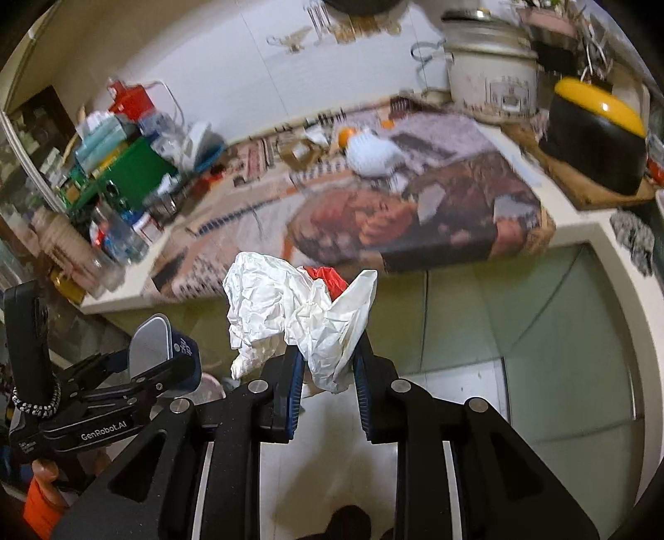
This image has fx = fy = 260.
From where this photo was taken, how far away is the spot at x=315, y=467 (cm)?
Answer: 77.3 centimeters.
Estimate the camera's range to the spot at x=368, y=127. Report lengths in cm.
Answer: 56.4 centimeters.
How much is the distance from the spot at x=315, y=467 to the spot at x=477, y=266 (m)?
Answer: 0.903 meters.
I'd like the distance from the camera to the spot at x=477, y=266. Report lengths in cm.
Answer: 33.5 centimeters.
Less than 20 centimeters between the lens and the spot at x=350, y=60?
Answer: No.
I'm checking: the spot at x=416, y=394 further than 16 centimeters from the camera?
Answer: No.
